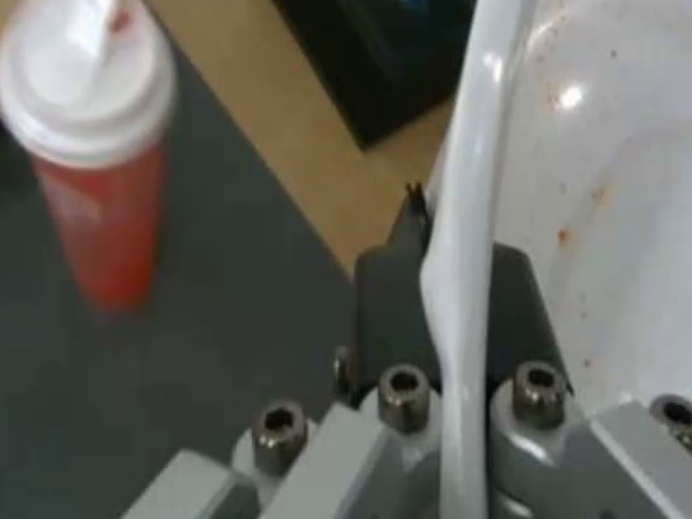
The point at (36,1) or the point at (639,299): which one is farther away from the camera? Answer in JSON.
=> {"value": "point at (36,1)"}
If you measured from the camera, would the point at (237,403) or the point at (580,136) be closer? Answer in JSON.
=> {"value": "point at (580,136)"}
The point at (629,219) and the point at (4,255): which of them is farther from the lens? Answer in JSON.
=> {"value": "point at (4,255)"}
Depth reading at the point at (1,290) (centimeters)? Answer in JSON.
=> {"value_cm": 46.4}
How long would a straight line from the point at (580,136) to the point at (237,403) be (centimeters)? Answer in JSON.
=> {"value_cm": 35.8}
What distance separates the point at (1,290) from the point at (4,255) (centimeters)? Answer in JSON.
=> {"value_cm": 2.3}
